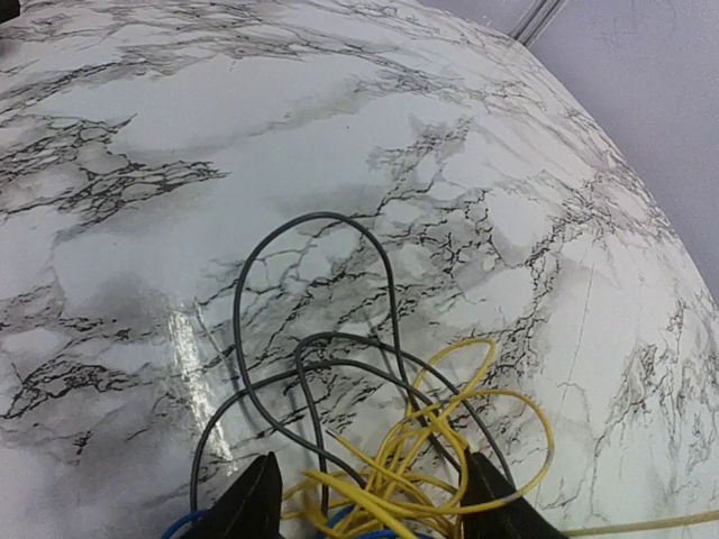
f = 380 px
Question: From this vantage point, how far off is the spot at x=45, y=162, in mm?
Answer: 112 mm

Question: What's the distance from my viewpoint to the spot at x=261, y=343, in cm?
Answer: 11.9 cm

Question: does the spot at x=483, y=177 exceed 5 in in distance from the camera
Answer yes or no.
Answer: Yes

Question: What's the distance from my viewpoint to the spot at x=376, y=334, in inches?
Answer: 5.5 in

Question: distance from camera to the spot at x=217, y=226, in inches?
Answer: 5.3 in

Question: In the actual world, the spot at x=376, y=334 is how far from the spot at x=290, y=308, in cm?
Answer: 3.3 cm

